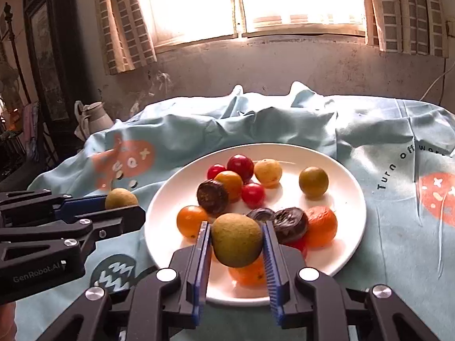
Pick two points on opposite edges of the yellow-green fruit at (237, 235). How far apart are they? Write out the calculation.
Physical span ≈ 2.7 cm
Edge pixels: (237, 213), (237, 267)
Span in the image = 267 - 213 = 54 px
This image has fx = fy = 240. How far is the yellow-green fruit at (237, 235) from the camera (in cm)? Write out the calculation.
Distance = focal length * physical span / span in the image = 240 * 2.7 / 54 = 12.0 cm
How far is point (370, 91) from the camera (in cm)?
90.9
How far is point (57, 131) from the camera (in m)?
1.475
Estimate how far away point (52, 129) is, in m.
1.490
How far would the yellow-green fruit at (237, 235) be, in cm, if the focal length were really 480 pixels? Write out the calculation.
Distance = focal length * physical span / span in the image = 480 * 2.7 / 54 = 24.0 cm
